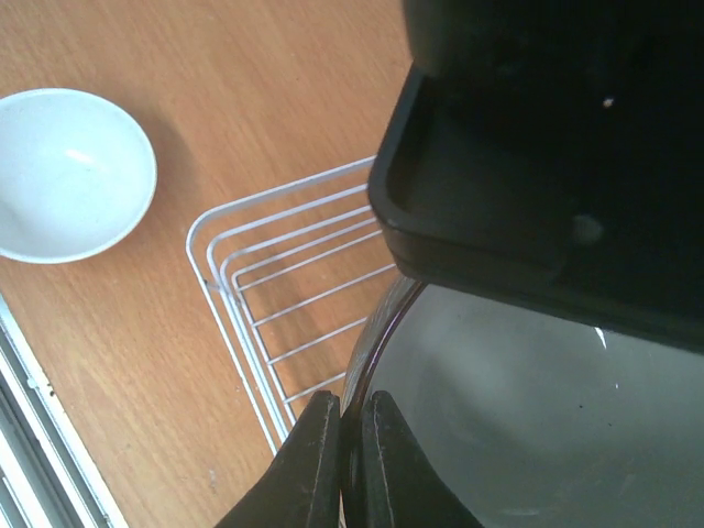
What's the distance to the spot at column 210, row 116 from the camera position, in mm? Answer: 356 millimeters
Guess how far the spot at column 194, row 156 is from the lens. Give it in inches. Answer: 13.6 inches
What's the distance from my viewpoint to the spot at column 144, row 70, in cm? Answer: 35.2 centimeters
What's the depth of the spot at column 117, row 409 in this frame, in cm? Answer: 29.2 centimeters
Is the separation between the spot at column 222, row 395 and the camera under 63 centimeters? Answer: Yes
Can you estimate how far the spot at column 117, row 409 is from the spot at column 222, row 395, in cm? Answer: 7.0 centimeters
